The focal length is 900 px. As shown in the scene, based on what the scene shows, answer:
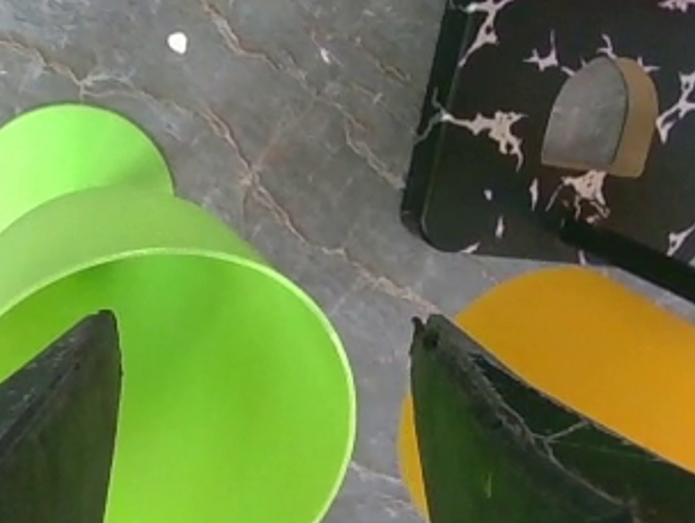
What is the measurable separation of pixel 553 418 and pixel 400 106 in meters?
0.256

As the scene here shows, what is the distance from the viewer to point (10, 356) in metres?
0.216

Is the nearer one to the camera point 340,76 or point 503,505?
point 503,505

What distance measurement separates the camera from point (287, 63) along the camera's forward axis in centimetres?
32.4

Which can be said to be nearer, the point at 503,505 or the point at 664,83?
the point at 503,505

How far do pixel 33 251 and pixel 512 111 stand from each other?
21.6 centimetres

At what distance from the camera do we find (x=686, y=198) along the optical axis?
0.387 meters

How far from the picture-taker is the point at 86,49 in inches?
11.66

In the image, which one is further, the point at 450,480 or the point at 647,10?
the point at 647,10

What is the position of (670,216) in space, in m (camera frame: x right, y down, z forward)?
(0.135, -0.019, 0.388)

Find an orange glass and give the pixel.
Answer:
[620,425]

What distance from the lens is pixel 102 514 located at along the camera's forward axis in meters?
0.129

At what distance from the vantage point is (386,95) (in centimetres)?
34.2

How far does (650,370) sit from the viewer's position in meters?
0.185

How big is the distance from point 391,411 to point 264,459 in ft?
0.629

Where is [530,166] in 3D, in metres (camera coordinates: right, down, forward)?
(0.071, -0.037, 0.355)

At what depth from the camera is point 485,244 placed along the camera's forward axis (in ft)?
1.180
